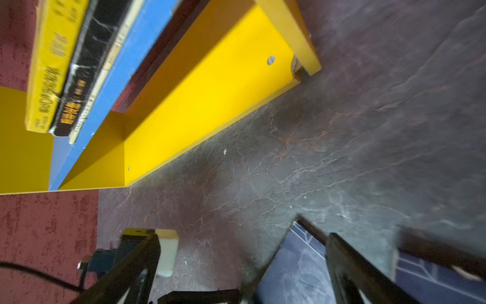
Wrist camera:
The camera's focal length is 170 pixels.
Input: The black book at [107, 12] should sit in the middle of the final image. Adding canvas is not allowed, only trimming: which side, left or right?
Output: right
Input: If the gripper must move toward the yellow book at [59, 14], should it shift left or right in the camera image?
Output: left
